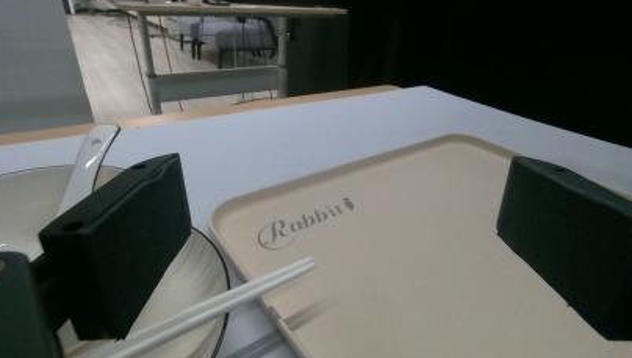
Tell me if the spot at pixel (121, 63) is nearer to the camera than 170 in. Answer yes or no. Yes.
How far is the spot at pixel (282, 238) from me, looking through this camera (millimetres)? About 262 mm.
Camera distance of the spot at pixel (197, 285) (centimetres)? About 20.5 cm.
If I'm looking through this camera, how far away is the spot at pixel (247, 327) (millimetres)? About 199 mm.
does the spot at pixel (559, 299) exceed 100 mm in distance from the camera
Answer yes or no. Yes.
